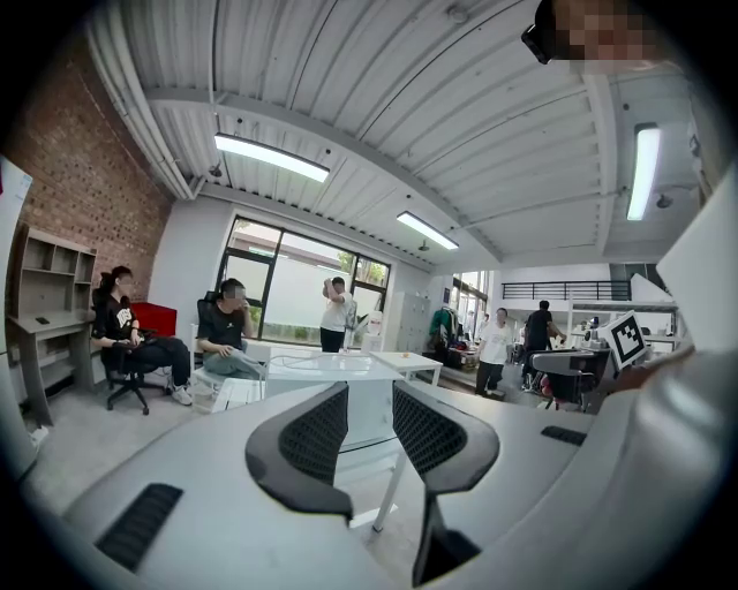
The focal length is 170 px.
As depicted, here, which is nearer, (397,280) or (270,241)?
(270,241)

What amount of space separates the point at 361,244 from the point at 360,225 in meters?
0.526

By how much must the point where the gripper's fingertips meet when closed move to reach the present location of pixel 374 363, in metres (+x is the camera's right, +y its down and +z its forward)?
(0.017, 0.243, 0.632)

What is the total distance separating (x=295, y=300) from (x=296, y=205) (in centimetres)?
179.9

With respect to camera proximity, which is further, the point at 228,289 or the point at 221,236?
the point at 221,236

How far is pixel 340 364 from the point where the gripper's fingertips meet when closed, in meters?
0.575

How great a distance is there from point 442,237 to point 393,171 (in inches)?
48.40

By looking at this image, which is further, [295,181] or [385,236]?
[385,236]

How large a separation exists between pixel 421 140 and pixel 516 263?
9.960ft

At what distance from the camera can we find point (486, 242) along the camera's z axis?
8.901ft

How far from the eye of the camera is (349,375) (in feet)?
1.793

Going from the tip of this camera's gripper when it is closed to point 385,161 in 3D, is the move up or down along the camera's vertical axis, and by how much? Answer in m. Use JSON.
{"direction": "up", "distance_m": 1.500}

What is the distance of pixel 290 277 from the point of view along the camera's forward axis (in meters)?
3.232

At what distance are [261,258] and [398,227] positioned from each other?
2.648 metres

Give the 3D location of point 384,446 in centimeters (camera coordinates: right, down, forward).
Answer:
(5.7, 53.1, 50.2)

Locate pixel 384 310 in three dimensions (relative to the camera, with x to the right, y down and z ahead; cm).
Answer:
(39.5, 34.2, 426.7)

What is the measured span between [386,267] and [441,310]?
2.019 m

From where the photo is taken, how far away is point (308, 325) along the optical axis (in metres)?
3.421

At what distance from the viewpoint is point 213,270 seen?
7.708ft

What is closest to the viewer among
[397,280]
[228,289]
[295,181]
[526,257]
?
[228,289]

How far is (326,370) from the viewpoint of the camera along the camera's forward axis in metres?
0.545

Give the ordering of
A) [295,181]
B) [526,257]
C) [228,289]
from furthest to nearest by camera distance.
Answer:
1. [526,257]
2. [295,181]
3. [228,289]

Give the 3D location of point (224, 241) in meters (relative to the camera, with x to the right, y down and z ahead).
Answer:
(-2.507, -0.966, 2.443)

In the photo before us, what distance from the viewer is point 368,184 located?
2105mm

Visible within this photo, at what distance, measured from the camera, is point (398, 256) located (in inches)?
161.22

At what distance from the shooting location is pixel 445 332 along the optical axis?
465.5cm

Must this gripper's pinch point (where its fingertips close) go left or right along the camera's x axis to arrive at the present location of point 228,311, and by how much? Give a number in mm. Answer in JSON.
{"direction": "left", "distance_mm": 1358}
